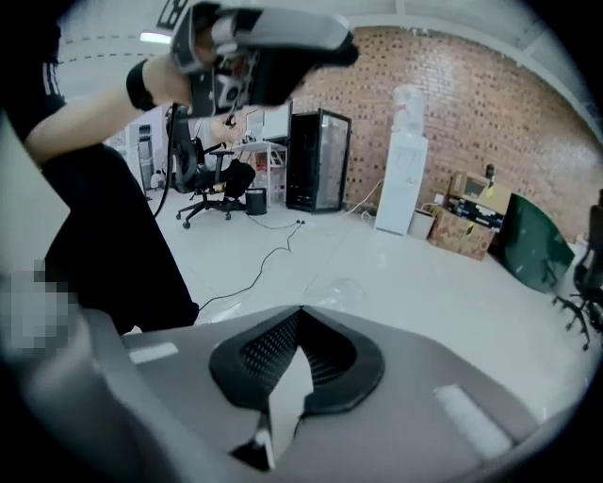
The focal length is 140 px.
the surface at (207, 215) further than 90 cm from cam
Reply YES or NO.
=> YES
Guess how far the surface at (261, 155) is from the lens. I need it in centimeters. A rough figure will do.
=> Depth: 176 cm.
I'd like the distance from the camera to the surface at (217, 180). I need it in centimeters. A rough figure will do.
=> I'd say 111 cm.
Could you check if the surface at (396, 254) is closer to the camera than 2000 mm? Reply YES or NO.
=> YES
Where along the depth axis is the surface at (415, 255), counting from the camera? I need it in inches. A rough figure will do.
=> 33 in or so.
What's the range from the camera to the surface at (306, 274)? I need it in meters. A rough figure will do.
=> Somewhere near 0.67 m.
